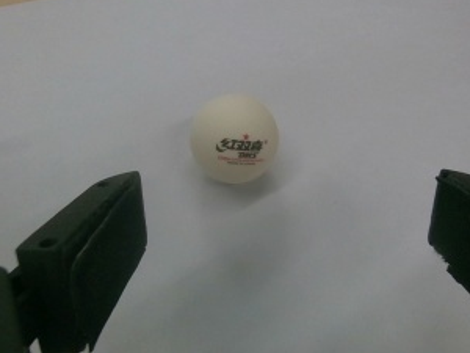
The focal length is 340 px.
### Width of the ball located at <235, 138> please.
3.7 centimetres

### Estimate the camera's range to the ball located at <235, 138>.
13.6 centimetres

